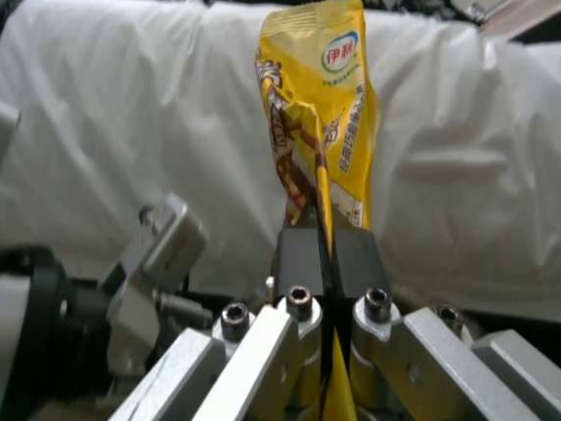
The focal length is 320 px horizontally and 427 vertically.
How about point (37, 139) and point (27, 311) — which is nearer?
point (27, 311)

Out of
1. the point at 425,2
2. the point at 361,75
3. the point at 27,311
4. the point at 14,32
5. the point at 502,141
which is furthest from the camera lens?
the point at 425,2

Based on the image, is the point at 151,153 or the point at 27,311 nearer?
the point at 27,311

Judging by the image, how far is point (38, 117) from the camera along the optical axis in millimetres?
363

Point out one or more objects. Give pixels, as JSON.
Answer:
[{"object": "yellow snack wrapper", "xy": [329, 107]}]

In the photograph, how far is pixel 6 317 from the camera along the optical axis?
188 mm

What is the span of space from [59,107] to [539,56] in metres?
0.485

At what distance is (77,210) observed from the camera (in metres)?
0.384

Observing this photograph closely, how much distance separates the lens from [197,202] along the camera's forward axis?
0.351 m

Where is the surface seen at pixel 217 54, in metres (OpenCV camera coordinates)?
(-0.063, -0.119, 0.327)

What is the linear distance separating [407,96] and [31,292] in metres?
0.311

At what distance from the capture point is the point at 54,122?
1.184ft

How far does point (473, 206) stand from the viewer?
0.300 meters

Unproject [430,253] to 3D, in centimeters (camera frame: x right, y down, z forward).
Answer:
(15.8, 3.4, 32.9)

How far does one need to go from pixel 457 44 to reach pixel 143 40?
1.028ft

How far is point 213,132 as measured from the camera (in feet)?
1.096

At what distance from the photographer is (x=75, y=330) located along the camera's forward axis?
209 millimetres

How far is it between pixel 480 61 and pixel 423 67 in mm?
52
